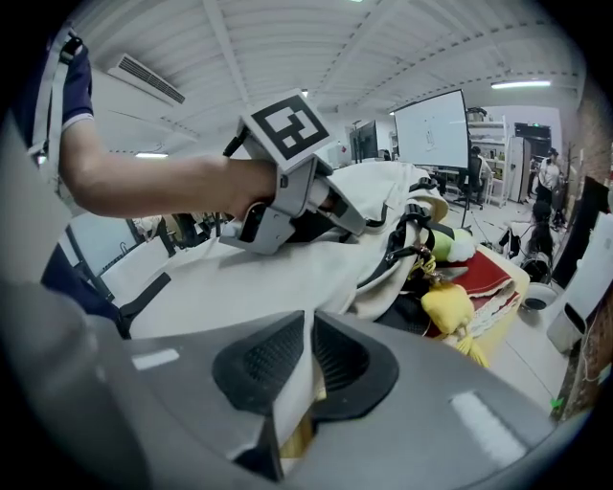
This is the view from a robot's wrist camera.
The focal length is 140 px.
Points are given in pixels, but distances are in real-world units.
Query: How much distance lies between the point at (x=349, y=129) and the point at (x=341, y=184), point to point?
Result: I'd say 499.6cm.
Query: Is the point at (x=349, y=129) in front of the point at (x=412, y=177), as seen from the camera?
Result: No
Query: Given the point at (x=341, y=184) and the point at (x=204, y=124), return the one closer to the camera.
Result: Should be the point at (x=341, y=184).
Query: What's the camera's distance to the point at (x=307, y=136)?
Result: It's 11.0cm away.
